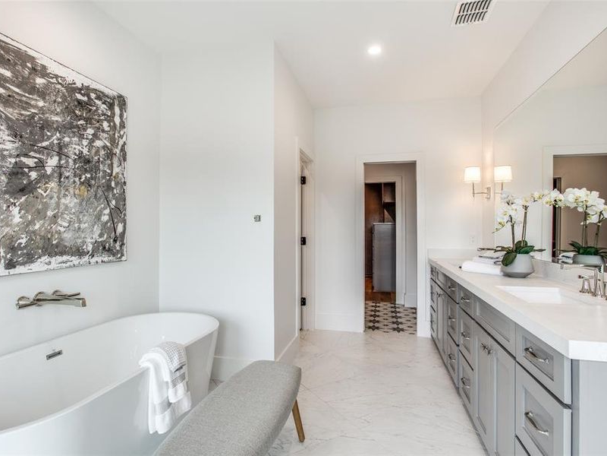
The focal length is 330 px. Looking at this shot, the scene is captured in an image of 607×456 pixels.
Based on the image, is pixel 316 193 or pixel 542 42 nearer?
pixel 542 42

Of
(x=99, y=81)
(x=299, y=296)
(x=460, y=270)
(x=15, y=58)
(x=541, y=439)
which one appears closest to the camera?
(x=541, y=439)

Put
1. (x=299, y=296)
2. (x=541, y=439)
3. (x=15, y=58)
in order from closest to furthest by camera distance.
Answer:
1. (x=541, y=439)
2. (x=15, y=58)
3. (x=299, y=296)

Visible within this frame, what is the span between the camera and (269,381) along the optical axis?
1.65m

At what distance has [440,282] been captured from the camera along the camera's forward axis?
3.05 metres

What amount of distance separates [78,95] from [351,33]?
6.36 feet

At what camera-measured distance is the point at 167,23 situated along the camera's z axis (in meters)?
2.31

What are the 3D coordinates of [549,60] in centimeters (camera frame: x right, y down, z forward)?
(161, -109, 221)

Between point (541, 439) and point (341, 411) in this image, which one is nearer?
point (541, 439)

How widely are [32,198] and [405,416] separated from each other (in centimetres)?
259

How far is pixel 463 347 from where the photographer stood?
216 cm

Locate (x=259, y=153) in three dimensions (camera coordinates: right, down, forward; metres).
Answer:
(-0.35, -0.59, 2.57)

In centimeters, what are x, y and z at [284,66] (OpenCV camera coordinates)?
(-17, -142, 286)

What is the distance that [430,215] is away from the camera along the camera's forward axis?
12.5 feet

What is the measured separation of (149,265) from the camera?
2627 mm

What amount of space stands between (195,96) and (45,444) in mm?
2452

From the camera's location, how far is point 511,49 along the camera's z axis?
8.98 ft

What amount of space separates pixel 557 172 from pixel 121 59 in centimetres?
306

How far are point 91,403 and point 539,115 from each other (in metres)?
3.03

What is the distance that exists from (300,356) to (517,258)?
6.61 feet

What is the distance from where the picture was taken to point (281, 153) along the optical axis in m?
2.74

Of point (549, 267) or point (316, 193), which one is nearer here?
point (549, 267)

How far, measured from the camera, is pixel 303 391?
248 centimetres
